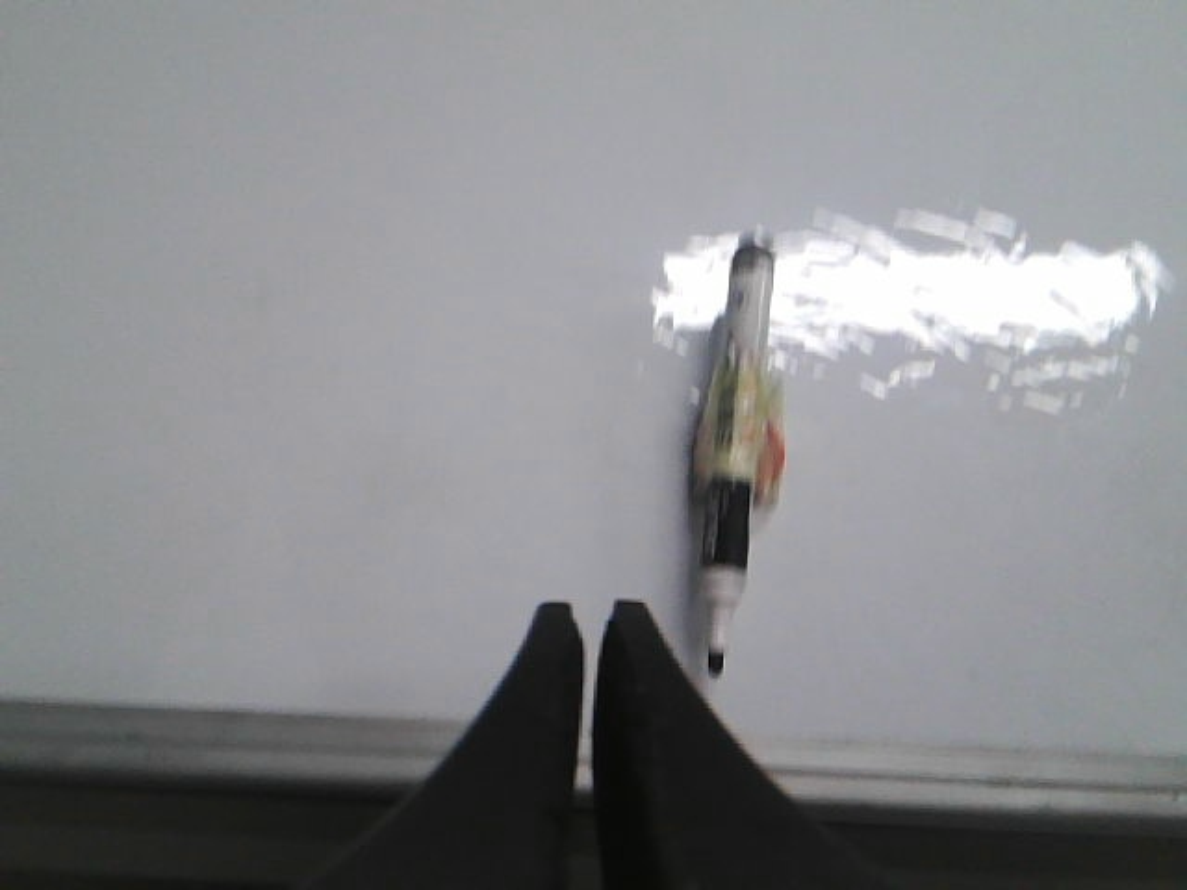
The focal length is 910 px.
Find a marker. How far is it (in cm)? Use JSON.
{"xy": [739, 434], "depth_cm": 28.9}
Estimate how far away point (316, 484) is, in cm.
30.6
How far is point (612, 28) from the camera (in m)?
0.375
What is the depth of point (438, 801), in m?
0.071
